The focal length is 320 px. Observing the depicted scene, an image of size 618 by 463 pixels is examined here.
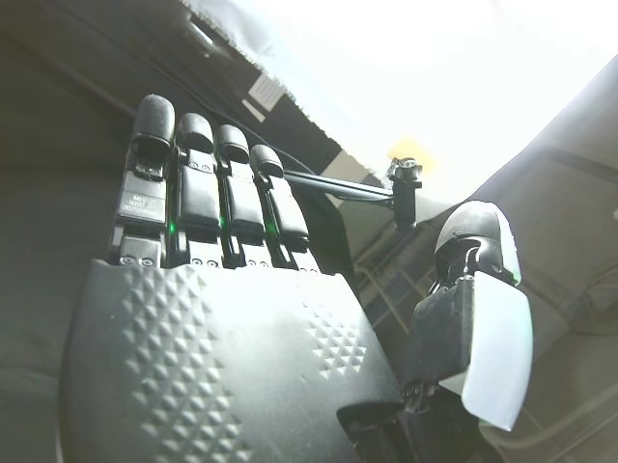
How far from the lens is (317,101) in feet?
1.71

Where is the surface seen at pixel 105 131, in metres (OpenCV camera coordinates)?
(-0.367, -0.212, 0.543)

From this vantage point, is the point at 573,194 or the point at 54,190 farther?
the point at 573,194

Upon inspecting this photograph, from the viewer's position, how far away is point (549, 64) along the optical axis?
583 millimetres

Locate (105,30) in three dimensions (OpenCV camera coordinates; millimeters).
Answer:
(-405, -426, 588)

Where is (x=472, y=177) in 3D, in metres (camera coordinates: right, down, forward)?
(0.328, -0.164, 0.684)

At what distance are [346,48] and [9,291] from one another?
1.834ft

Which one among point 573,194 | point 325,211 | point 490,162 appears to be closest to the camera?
point 490,162

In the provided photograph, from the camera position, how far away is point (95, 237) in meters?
0.48

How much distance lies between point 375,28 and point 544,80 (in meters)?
0.37

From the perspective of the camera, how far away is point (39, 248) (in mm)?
416

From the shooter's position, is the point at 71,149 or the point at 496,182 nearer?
the point at 71,149

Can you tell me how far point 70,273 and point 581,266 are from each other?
212.5 centimetres

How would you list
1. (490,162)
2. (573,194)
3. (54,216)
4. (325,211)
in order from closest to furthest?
(54,216) < (490,162) < (325,211) < (573,194)

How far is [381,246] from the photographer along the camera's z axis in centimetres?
285.5

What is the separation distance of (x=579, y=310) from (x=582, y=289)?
10.8 centimetres

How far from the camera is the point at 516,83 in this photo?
1.923ft

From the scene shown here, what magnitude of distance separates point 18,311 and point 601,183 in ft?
7.66

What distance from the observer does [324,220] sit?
40.61 inches

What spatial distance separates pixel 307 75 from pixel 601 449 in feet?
6.57

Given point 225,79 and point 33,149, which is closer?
point 33,149

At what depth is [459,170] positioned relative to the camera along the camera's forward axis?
2.176 ft

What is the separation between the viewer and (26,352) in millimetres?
361
